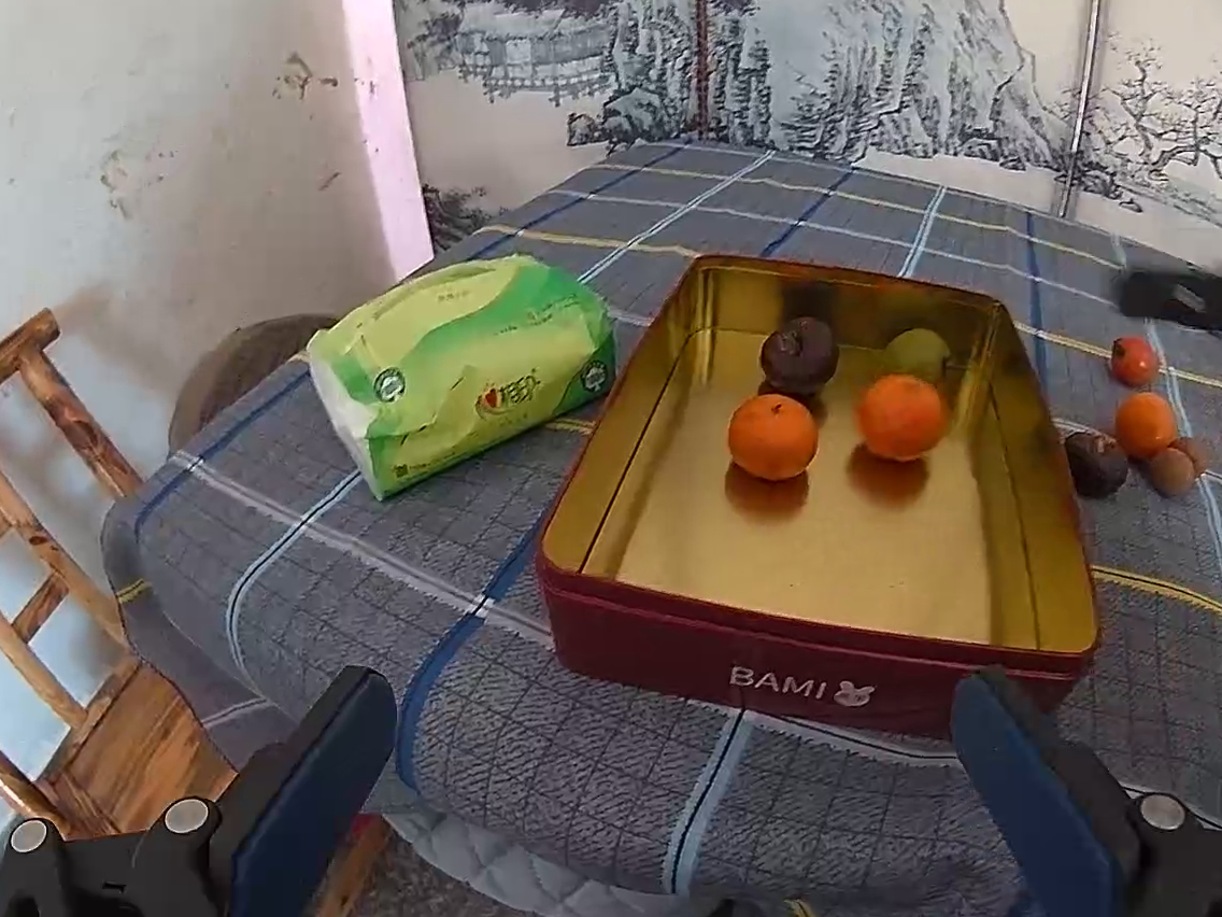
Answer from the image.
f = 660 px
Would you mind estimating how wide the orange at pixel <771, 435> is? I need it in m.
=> Around 0.038 m
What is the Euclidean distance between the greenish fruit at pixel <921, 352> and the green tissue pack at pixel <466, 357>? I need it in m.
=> Around 0.217 m
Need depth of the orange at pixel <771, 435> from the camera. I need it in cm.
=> Around 26.8 cm
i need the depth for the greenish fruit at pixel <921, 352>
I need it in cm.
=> Around 31.1 cm
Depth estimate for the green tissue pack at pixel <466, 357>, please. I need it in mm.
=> Around 276 mm
